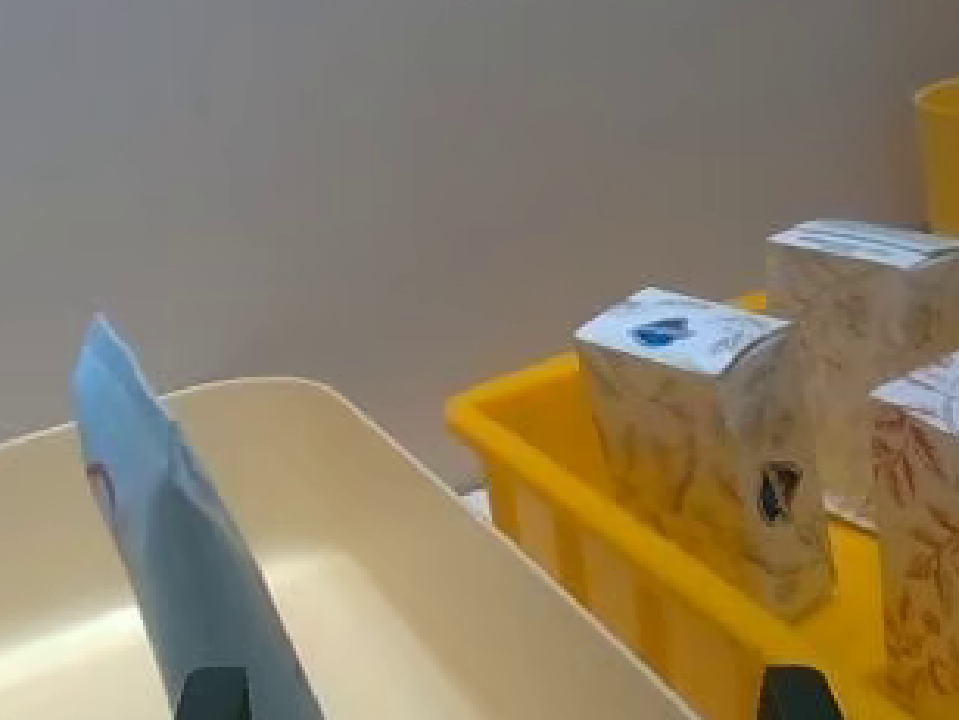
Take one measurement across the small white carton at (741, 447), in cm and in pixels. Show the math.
Physical size ≈ 6.5 cm
Edge pixels: (614, 481), (810, 430)
Size in pixels = √((810 - 614)² + (481 - 430)²) = 203 px
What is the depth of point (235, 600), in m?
0.20
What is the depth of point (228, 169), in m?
0.44
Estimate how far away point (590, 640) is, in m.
0.28
